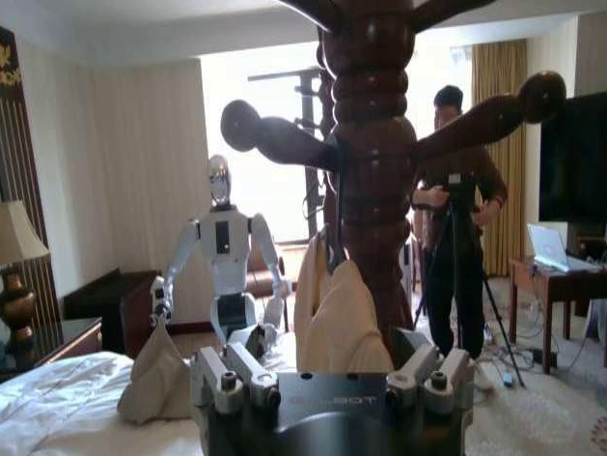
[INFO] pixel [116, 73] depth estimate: 3364 mm.
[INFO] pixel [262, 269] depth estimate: 3876 mm.
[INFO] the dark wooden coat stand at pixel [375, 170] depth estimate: 292 mm.
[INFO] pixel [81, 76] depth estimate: 3205 mm.
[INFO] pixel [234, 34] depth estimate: 3242 mm.
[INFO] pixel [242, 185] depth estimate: 4541 mm.
